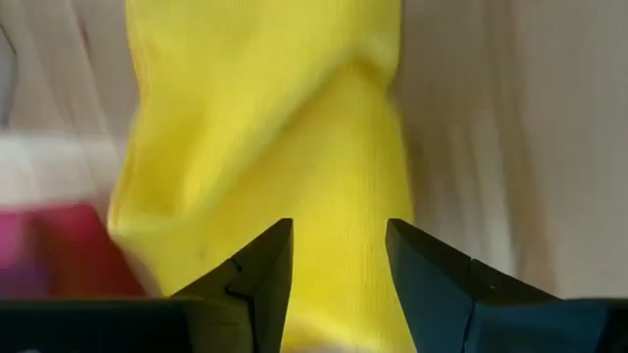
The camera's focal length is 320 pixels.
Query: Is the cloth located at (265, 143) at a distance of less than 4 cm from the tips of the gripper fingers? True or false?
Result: false
